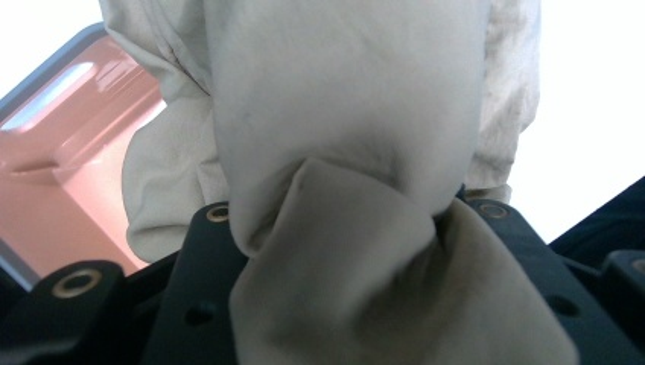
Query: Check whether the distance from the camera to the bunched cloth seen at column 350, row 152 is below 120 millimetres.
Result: yes
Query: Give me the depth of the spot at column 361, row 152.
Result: 73 millimetres
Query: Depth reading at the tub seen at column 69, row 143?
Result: 296 millimetres
